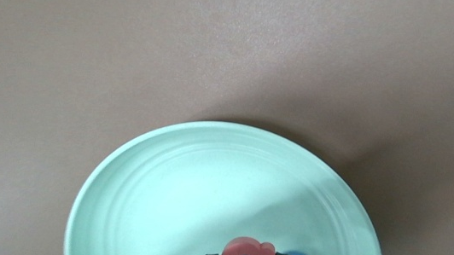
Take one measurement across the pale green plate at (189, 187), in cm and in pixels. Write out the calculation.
Physical size ≈ 17.5 cm
Edge pixels: (69, 220), (365, 213)
Apparent size = sqrt((365 - 69)^2 + (220 - 213)^2) = 296 px
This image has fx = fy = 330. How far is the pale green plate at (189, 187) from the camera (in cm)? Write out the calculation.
Distance from the camera = focal length * physical size / apparent size = 330 * 17.5 / 296 = 19.5 cm
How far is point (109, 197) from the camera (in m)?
0.207
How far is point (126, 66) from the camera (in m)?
0.202
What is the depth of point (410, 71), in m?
0.188
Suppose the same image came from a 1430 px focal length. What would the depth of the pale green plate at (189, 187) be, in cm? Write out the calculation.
Distance from the camera = focal length * physical size / apparent size = 1430 * 17.5 / 296 = 84.5 cm
